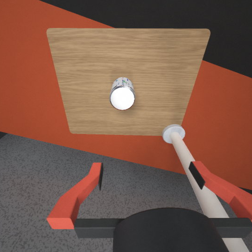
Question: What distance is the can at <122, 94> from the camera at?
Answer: 0.359 m

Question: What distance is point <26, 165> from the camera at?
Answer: 0.628 m

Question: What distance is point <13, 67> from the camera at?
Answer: 0.410 m

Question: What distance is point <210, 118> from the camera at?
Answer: 0.536 m

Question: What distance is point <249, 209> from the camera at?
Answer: 0.099 m

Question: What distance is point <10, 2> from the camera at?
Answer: 0.327 m

